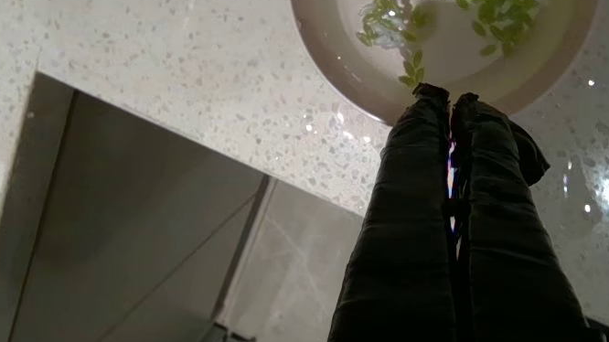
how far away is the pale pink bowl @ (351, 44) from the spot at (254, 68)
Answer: about 0.056 metres
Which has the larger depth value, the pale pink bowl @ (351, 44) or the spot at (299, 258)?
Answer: the spot at (299, 258)
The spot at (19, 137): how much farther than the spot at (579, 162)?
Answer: about 0.073 metres
